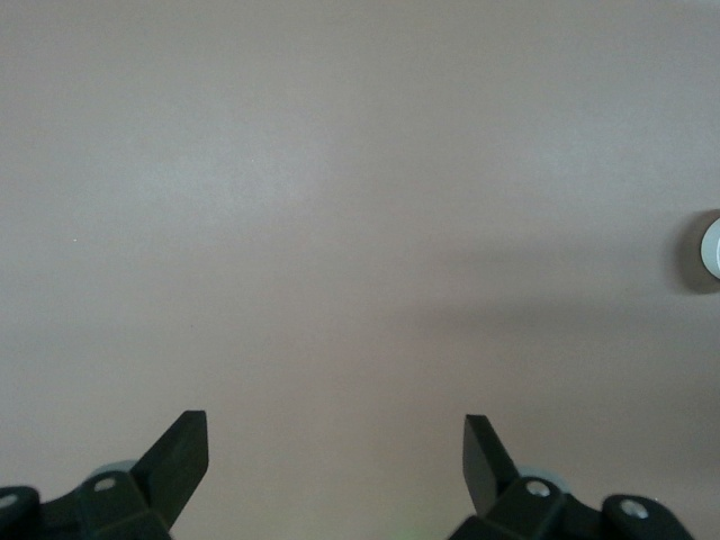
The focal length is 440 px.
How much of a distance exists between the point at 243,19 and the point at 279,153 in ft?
0.60

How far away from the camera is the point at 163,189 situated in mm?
617

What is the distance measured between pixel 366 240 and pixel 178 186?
10.92 inches

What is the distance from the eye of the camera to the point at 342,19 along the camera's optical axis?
0.58 m

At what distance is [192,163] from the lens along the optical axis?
24.08 inches

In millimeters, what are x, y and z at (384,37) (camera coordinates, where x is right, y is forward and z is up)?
(28, 587, 321)

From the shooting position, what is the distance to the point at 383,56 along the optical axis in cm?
59.0

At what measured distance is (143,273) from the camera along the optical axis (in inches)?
24.93

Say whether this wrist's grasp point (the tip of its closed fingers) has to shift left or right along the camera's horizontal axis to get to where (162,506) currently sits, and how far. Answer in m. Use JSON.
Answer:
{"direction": "left", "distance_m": 0.046}

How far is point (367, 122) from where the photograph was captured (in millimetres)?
602

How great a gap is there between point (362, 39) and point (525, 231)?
34.7 cm

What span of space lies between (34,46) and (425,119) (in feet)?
1.79

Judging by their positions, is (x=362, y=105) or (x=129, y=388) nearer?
(x=362, y=105)

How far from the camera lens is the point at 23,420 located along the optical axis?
0.67 meters

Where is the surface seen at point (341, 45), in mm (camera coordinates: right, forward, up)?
(-30, 589, 311)

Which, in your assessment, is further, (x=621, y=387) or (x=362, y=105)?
(x=621, y=387)

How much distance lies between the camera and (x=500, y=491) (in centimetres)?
11.5

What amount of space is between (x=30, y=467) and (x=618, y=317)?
92.2 centimetres

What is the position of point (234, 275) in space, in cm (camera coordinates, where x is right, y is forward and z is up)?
(-18.7, 63.2, 0.0)

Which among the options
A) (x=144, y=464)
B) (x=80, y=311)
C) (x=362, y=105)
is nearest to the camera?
(x=144, y=464)

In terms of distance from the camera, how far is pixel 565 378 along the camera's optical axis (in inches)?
25.34

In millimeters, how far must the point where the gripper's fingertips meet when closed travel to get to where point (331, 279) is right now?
471

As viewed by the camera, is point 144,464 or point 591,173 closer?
point 144,464

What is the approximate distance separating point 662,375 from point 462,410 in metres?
0.30

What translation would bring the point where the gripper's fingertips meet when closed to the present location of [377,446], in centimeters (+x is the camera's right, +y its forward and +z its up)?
(3.2, 49.8, -19.8)

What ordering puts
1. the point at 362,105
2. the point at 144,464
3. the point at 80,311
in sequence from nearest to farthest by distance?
the point at 144,464 < the point at 362,105 < the point at 80,311

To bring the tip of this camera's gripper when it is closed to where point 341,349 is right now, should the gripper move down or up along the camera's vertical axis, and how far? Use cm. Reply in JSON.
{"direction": "down", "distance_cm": 4.7}
